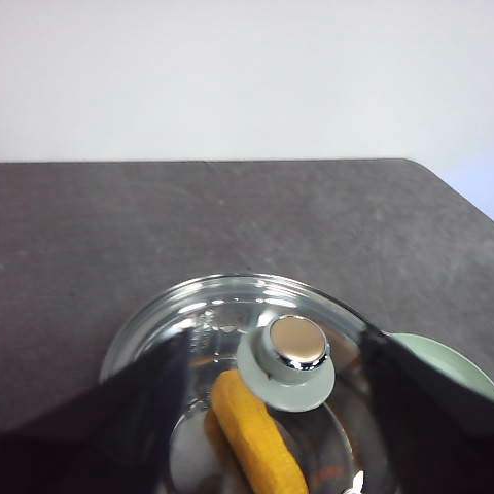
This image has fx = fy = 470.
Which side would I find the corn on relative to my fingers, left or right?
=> left
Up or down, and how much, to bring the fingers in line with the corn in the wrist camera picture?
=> down 0.168m
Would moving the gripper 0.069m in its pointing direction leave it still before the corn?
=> yep
